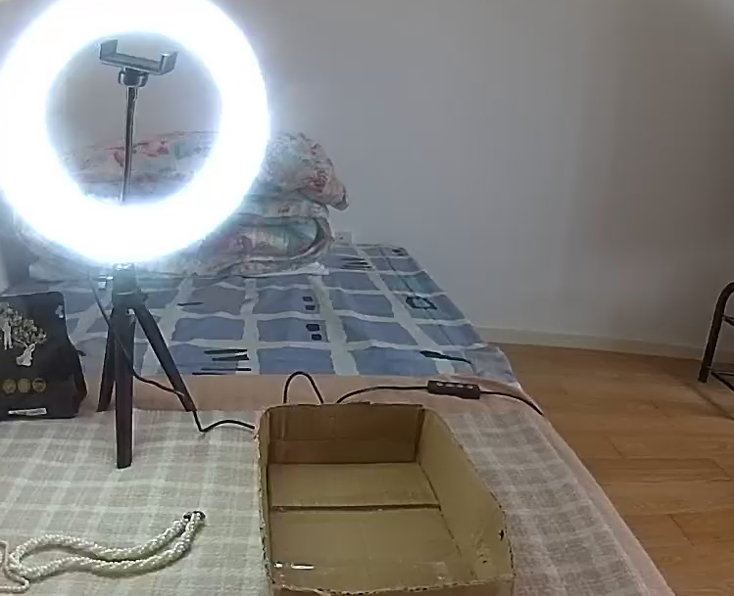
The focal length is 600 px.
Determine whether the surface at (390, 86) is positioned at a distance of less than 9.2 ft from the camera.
yes

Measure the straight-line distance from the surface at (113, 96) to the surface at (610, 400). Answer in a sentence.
The direct distance between the surface at (113, 96) and the surface at (610, 400) works out to 5.5 ft.

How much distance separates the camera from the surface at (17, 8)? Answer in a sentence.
In this image, the depth of the surface at (17, 8) is roughly 3.8 ft.

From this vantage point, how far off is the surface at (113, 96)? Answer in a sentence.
The z-distance from the camera to the surface at (113, 96) is 5.2 ft.

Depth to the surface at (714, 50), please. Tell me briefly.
The camera depth at the surface at (714, 50) is 5.9 ft.

